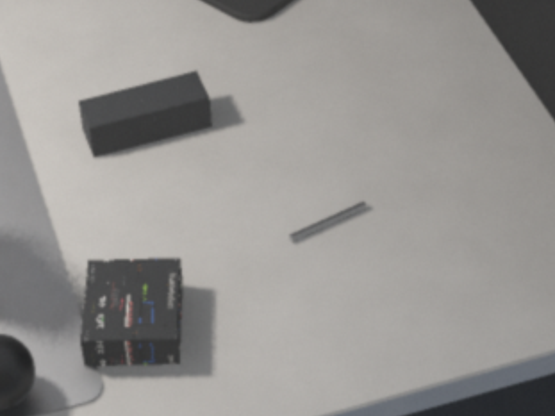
the block @ (145, 113) depth estimate: 1.45 m
the spot at (202, 270) distance to camera: 1.36 m
the spot at (348, 250) depth (from camera): 1.37 m
distance from camera to the spot at (530, 124): 1.47 m
depth to the spot at (104, 133): 1.44 m
estimated depth of the spot at (97, 320): 1.28 m
